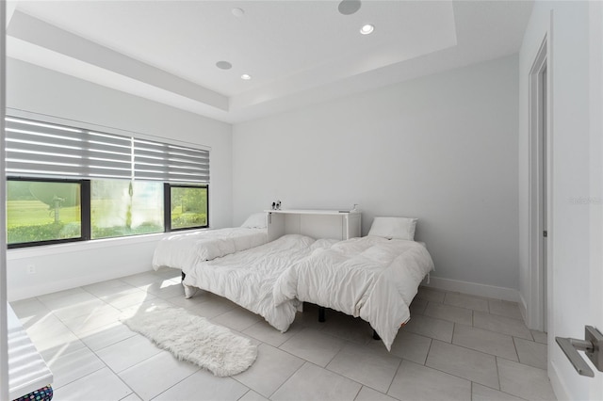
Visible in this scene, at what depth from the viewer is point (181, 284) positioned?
10.8 ft

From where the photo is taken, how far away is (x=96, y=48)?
2895 millimetres

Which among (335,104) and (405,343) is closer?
(405,343)

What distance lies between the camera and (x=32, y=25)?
246cm

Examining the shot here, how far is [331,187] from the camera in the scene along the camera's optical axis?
12.9 ft

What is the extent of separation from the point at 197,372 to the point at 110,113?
360 centimetres

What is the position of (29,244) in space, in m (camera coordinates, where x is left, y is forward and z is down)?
(3.22, 2.98, 0.52)

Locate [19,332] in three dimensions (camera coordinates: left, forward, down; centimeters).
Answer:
(133, 118, 62)

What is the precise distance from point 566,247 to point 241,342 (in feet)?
6.95

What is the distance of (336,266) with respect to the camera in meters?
1.98

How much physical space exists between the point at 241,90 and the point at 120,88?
5.56 ft

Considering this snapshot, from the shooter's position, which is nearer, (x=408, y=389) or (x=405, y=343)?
(x=408, y=389)

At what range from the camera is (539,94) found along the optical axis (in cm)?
212

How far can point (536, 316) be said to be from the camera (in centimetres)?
213

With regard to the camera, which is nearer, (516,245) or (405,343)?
(405,343)

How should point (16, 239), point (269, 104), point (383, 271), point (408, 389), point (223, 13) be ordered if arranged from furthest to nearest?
point (269, 104)
point (16, 239)
point (223, 13)
point (383, 271)
point (408, 389)

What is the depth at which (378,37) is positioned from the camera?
109 inches

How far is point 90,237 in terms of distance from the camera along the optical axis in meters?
3.46

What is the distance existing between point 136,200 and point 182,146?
118cm

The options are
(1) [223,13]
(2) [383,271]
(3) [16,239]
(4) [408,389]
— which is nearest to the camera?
(4) [408,389]

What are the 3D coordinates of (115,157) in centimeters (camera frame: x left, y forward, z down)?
(270, 365, -62)

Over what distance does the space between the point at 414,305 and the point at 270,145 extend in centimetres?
340

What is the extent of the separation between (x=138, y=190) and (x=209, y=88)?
6.56 feet
